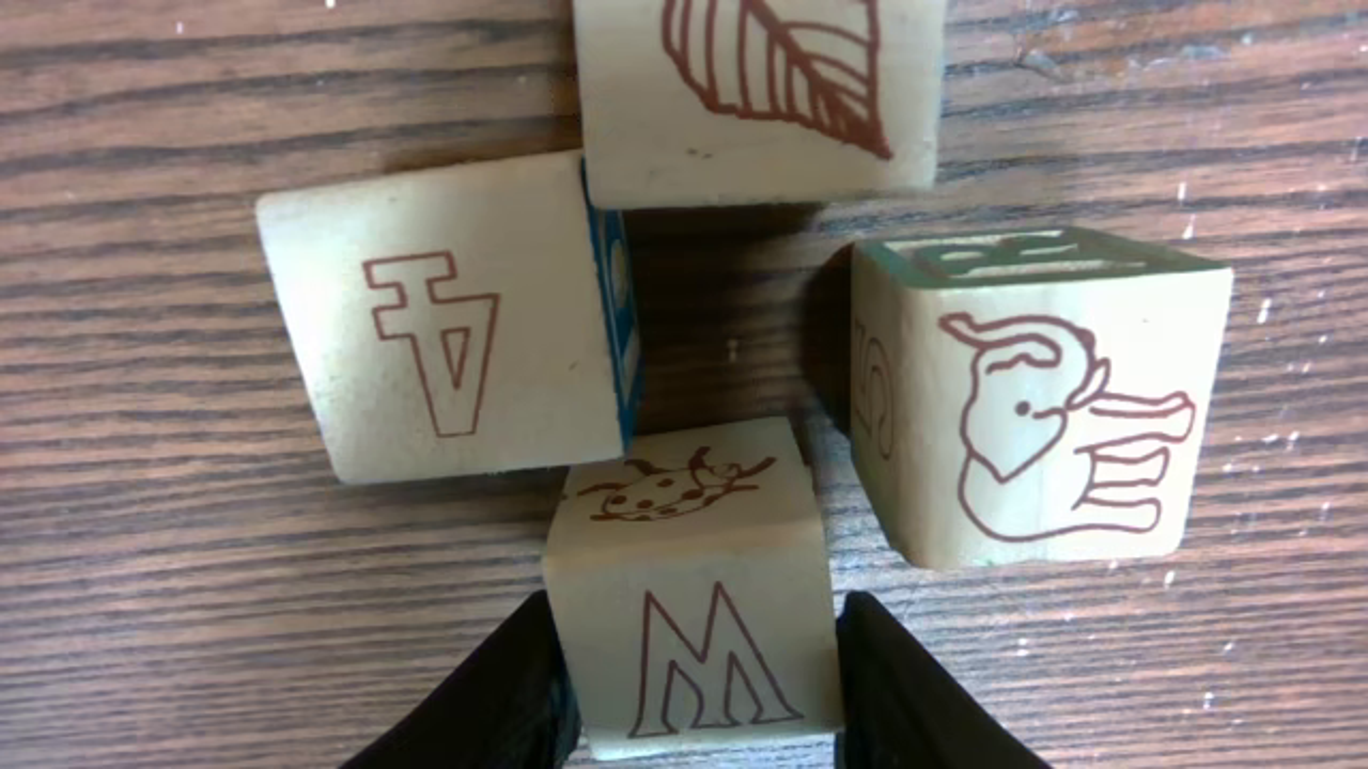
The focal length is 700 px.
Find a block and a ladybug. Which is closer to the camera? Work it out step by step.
Block: at (449, 268), depth ≈ 6.3 cm
Ladybug: at (667, 494), depth ≈ 8.5 cm
Depths: 6.3 < 8.5
Closer: block
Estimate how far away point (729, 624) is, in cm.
7.7
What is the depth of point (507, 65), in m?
0.08
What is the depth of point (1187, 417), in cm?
6.6
